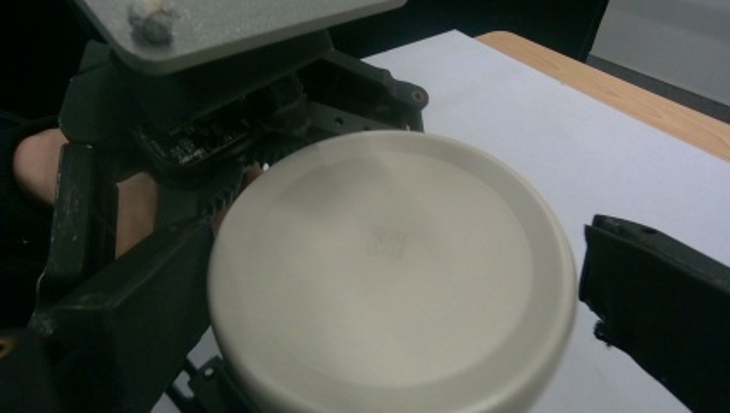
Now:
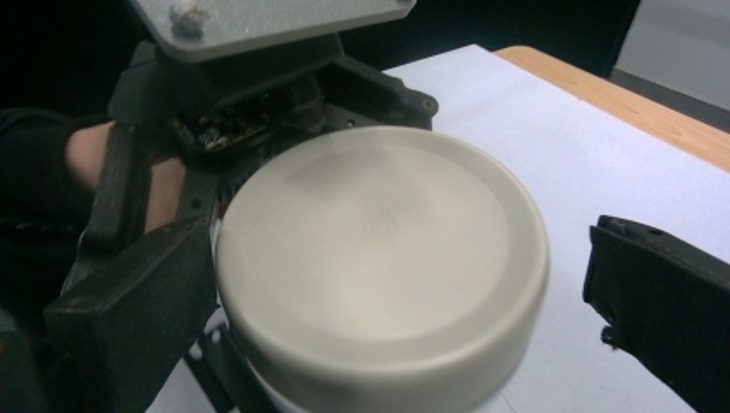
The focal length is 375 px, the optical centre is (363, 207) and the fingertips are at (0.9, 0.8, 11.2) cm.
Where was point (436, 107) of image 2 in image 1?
[426, 99]
